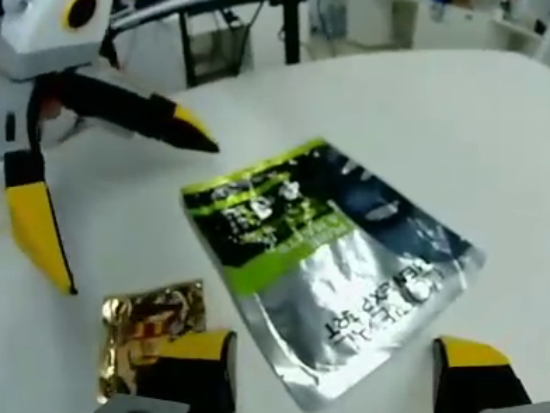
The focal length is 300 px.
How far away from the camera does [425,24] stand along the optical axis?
1.92 meters

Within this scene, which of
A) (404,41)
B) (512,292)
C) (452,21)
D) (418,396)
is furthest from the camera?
(404,41)

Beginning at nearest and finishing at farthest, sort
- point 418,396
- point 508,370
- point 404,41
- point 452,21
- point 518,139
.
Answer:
point 508,370, point 418,396, point 518,139, point 452,21, point 404,41

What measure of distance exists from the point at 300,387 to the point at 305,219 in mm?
94

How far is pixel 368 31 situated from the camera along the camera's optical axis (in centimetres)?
275.0

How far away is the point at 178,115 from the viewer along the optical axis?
0.21m

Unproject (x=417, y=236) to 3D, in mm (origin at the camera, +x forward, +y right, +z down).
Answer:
(150, 78, 17)

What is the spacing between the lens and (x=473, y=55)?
0.45m

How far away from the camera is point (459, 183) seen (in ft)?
0.60

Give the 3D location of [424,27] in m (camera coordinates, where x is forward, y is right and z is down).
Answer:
(1.950, 1.194, -1.548)

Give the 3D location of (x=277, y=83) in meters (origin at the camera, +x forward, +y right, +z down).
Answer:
(0.351, -0.002, -0.153)

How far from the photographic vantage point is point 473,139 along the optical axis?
0.22 metres

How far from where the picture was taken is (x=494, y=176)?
0.597 ft

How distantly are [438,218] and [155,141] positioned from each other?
0.864 feet

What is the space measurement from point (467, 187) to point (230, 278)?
16.9 cm

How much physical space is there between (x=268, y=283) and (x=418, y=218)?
0.09m

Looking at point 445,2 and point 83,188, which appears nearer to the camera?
point 83,188

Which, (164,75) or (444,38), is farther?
(444,38)

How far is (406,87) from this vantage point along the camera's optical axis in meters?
0.32

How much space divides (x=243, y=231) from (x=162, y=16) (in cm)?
35.8

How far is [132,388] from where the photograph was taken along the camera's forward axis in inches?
4.34

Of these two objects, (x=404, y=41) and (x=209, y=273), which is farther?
(x=404, y=41)

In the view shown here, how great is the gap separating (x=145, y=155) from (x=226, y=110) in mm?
101
